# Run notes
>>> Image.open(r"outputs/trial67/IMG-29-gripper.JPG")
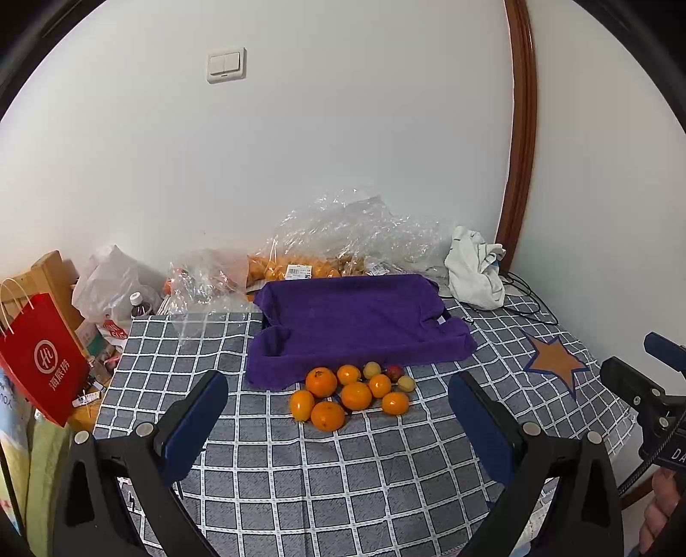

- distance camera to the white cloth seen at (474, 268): 20.4 in
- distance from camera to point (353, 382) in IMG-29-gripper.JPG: 13.7 in
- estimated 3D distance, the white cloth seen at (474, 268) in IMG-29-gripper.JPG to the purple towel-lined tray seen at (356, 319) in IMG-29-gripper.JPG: 11.3 in
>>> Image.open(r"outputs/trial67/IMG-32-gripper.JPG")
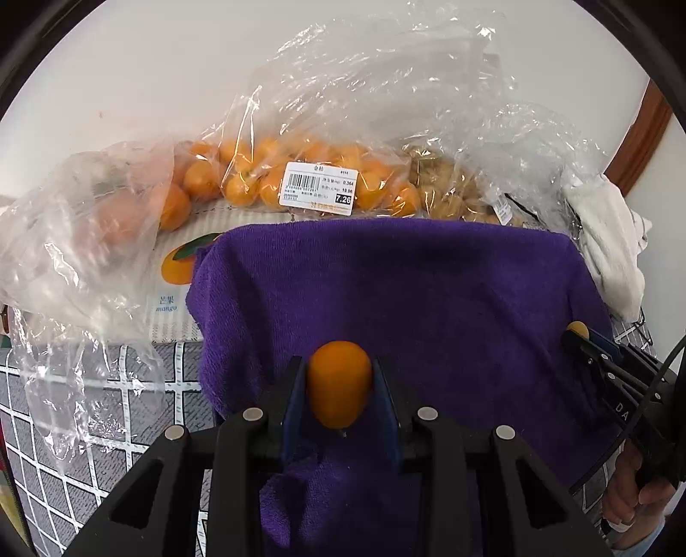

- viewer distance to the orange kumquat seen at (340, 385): 4.1 in
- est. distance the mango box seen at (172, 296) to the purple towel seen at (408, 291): 6.4 in
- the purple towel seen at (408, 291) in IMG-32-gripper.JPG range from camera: 6.8 in
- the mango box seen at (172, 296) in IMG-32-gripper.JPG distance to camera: 6.1 in
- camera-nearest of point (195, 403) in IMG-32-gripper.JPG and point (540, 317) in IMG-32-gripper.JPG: Point (195, 403) in IMG-32-gripper.JPG
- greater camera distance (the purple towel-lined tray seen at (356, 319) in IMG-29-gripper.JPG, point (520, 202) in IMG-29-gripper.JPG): Point (520, 202) in IMG-29-gripper.JPG
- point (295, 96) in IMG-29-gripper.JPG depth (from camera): 18.1 in
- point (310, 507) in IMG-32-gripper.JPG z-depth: 4.1 in
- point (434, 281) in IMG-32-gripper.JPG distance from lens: 7.1 in
